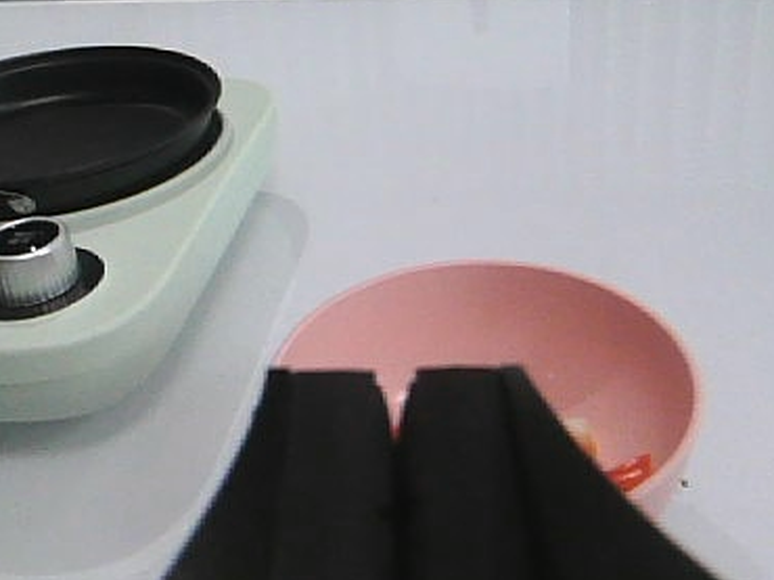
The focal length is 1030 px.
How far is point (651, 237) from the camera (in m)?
0.51
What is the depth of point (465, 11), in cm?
86.5
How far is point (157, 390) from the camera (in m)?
0.42
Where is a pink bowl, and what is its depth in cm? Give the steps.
Location: (599, 357)
Edges: (344, 293), (694, 424)
Span in the image = √((694 − 344)² + (424 − 293)²) = 374 px
Physical span ≈ 12.7 cm
Distance = focal length × physical span / span in the image = 1030 × 12.7 / 374 = 35.0 cm
